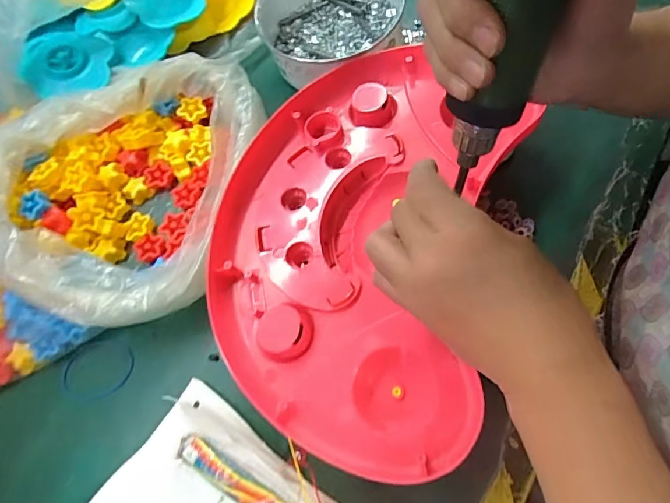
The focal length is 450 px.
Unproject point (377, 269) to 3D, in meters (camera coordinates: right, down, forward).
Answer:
(0.025, 0.010, 0.258)

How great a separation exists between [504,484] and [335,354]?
0.14m

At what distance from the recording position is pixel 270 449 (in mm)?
332

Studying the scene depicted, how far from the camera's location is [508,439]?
0.31 m

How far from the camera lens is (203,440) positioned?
338 mm

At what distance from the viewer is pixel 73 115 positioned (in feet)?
1.36

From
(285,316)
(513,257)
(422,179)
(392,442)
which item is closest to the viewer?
(513,257)

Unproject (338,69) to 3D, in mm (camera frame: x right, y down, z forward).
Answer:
(4, -164, 404)

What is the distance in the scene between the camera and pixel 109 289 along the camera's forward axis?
363mm

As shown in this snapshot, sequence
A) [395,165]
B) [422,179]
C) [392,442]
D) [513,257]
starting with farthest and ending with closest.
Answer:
[395,165] → [392,442] → [422,179] → [513,257]

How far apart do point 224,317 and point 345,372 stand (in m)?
0.10

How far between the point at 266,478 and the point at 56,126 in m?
0.34

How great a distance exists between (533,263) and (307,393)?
0.18 m

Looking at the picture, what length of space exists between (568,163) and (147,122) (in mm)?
395

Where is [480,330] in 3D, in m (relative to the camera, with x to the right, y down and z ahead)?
(0.072, 0.039, 0.218)

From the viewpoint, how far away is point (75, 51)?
44.5cm

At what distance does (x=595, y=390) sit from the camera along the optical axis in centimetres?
19.5

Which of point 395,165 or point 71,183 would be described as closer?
point 395,165

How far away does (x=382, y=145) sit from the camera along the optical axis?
383 mm

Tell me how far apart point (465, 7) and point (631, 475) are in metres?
0.21

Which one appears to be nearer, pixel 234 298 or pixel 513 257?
pixel 513 257

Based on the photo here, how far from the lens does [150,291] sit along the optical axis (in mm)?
352

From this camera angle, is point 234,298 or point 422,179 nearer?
point 422,179
